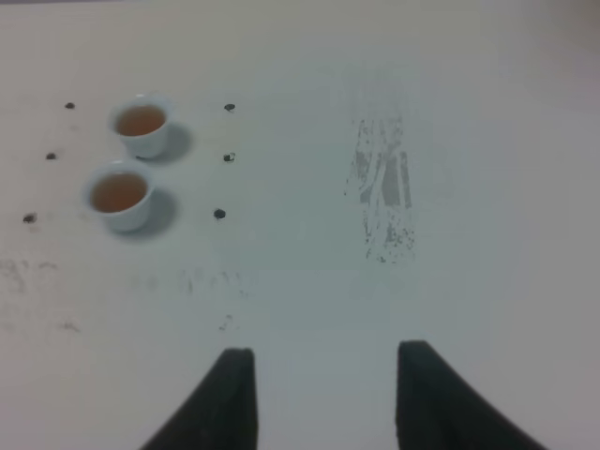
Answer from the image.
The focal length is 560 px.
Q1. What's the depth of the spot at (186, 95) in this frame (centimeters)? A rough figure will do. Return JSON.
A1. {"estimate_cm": 59}

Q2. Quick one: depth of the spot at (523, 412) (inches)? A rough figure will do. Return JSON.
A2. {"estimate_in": 14}

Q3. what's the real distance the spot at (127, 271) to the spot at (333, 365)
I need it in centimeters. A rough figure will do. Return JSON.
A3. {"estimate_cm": 18}

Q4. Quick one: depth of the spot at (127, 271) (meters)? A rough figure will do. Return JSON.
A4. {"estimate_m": 0.45}

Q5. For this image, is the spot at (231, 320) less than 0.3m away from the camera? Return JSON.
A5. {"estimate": false}

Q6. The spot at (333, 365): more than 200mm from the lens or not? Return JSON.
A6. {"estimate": true}

